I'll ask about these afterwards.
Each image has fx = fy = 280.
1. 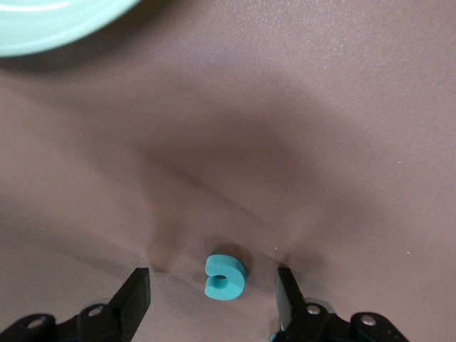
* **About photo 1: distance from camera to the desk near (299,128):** 12.0 centimeters
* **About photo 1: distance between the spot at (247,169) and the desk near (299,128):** 3.0 centimeters
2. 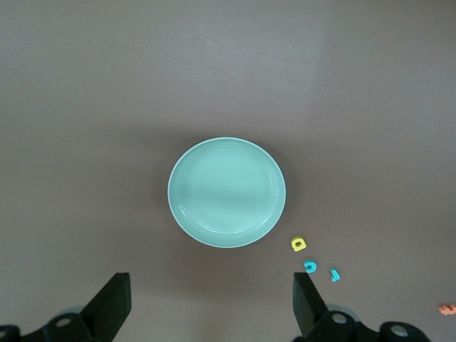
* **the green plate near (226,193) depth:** 48.6 centimeters
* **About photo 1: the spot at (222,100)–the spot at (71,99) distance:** 6.8 centimeters
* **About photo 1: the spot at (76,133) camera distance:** 12.9 centimeters
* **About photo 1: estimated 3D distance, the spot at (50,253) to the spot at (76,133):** 7.6 centimeters
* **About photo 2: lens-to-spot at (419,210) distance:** 49.7 centimeters
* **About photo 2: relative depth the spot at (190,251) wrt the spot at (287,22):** 11.1 centimeters
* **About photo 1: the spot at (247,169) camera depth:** 12.9 centimeters
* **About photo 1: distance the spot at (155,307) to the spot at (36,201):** 8.9 centimeters
